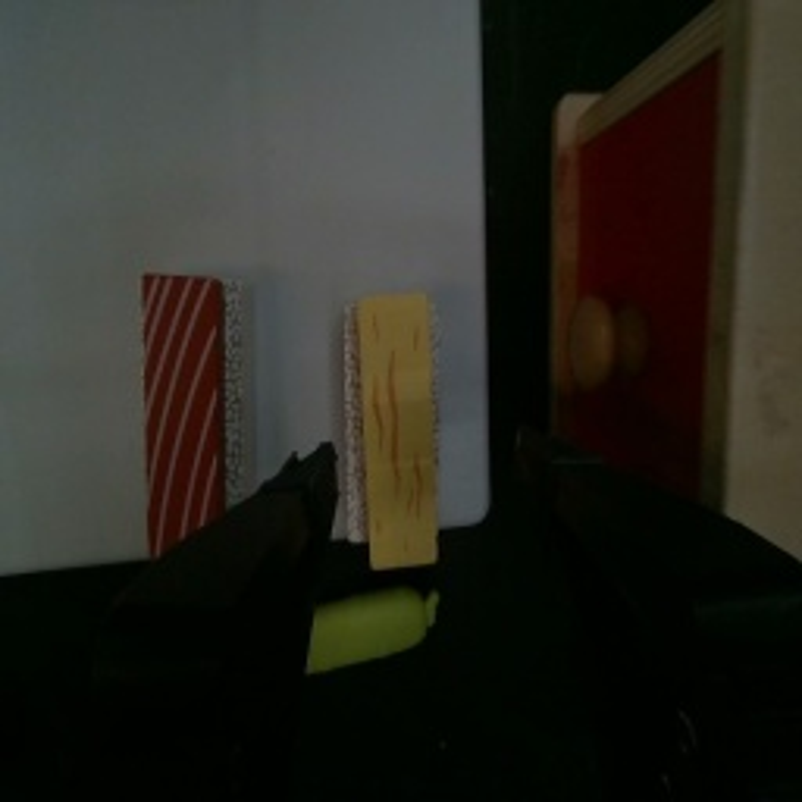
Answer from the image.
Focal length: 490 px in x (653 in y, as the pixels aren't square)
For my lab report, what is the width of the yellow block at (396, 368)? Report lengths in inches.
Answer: About 1.0 inches across.
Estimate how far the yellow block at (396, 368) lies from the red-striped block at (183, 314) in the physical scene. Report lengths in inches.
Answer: Looks like 3.0 inches.
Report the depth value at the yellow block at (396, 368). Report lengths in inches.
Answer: Depth: 7.2 inches.
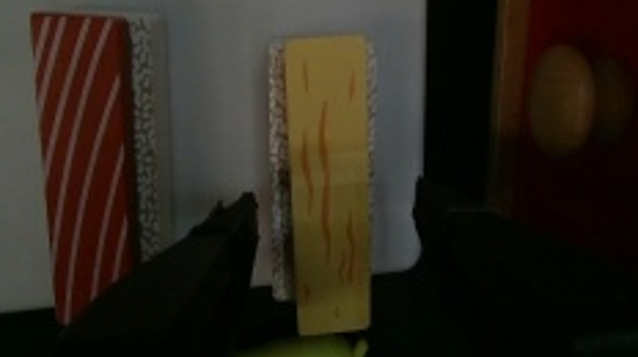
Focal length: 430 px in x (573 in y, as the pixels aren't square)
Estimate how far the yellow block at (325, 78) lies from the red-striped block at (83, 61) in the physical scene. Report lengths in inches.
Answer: Looks like 2.9 inches.
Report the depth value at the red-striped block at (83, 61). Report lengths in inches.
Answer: Depth: 5.1 inches.
